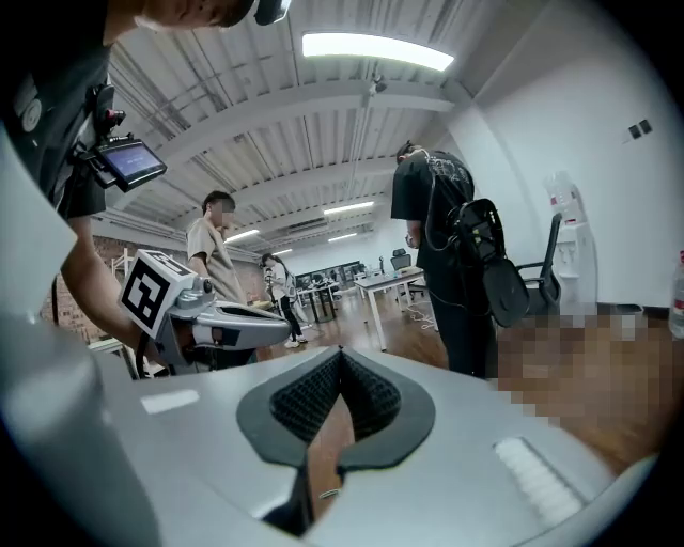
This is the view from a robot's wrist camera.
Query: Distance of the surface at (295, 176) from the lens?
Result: 250.0 cm.
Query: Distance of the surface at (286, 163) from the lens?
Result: 223.9 cm.
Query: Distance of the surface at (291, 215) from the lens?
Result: 391.1 cm.
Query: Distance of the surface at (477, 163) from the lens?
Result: 128.3 cm.
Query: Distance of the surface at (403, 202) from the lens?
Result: 67.2 cm.
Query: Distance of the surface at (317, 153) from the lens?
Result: 217.5 cm.
